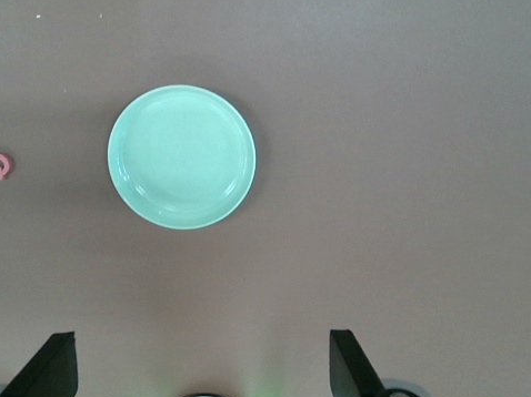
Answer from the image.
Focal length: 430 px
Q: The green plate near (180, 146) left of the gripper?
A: Yes
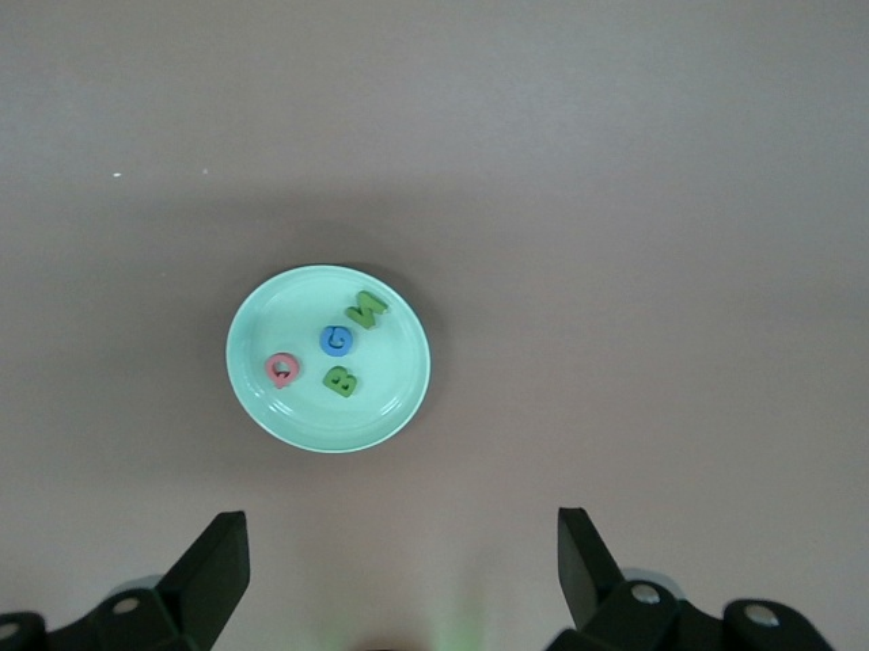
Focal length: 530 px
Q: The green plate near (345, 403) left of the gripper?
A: Yes
